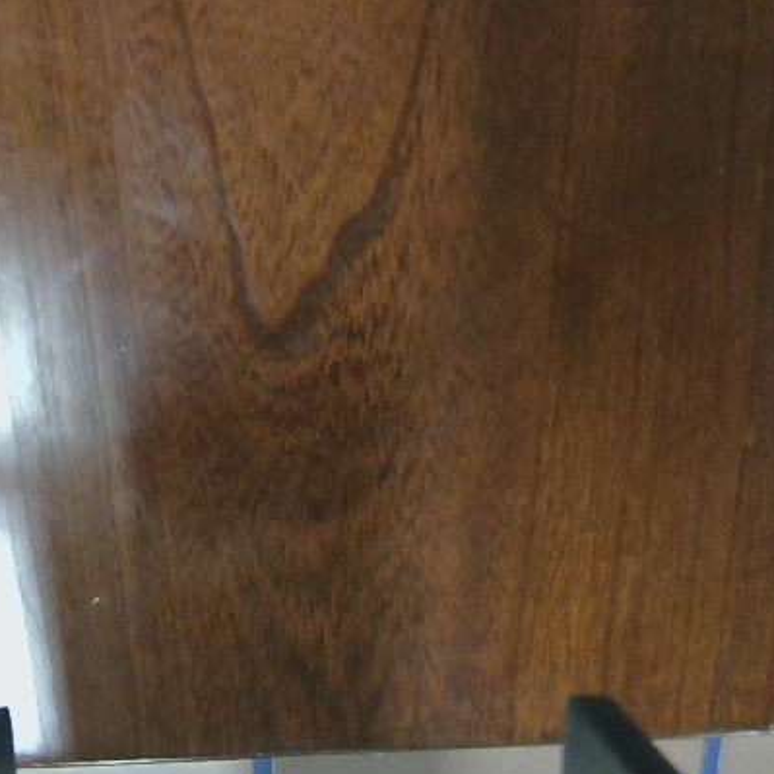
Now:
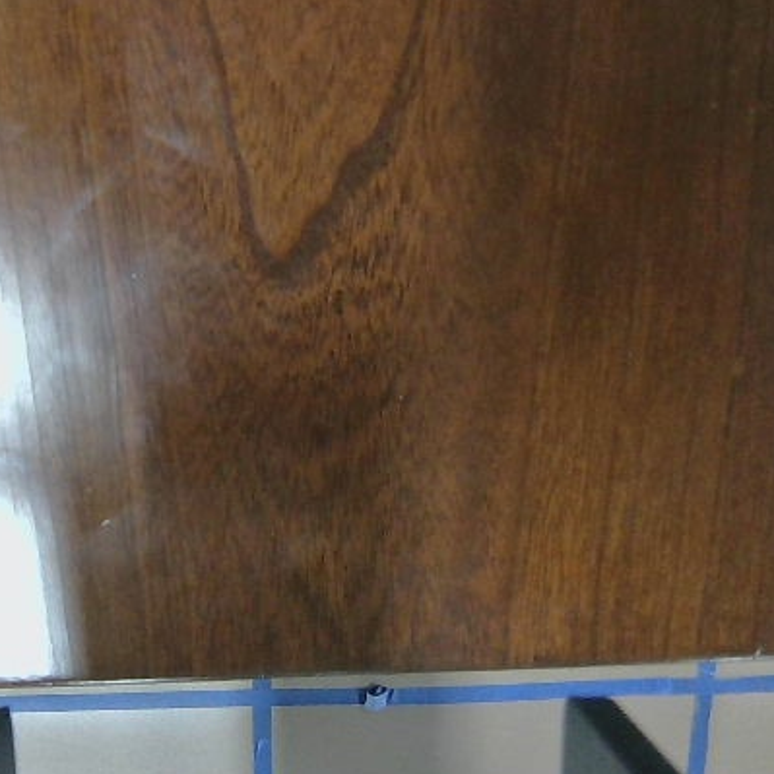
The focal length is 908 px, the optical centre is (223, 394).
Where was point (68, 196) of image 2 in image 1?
[55, 268]
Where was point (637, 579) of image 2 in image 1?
[646, 652]
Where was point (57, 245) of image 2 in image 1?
[43, 318]
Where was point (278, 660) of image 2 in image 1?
[276, 740]
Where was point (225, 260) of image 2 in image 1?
[218, 332]
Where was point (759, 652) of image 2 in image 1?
[773, 727]
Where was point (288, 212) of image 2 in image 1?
[281, 282]
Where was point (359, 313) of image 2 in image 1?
[357, 384]
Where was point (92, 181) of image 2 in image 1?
[79, 252]
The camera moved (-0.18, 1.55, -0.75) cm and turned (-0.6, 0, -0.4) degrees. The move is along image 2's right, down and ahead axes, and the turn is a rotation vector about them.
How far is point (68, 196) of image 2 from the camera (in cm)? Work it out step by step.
Match in image 1: (55, 268)
Lens distortion: small
Without the rotation = (55, 268) rotated by (0.6, 0, 0.4) degrees = (56, 257)
Parallax in y = 257 - 196 = 61 px
Pixels from centre = 257 - 394 = -137 px
Depth = (focal length * move down - pixels from centre * move ahead) / parallax = (908 * 1.55 - (-137) * (-0.75)) / 61 = (1407.4 - 102.75) / 61 = 1304.65 / 61 = 21.4 cm
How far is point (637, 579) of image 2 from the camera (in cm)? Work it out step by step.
Match in image 1: (646, 652)
Lens distortion: small
Without the rotation = (646, 652) rotated by (0.6, 0, 0.4) degrees = (643, 645)
Parallax in y = 645 - 579 = 66 px
Pixels from centre = 645 - 394 = 251 px
Depth = (focal length * move down - pixels from centre * move ahead) / parallax = (908 * 1.55 - 251 * (-0.75)) / 66 = (1407.4 - (-188.25)) / 66 = 1595.65 / 66 = 24.2 cm
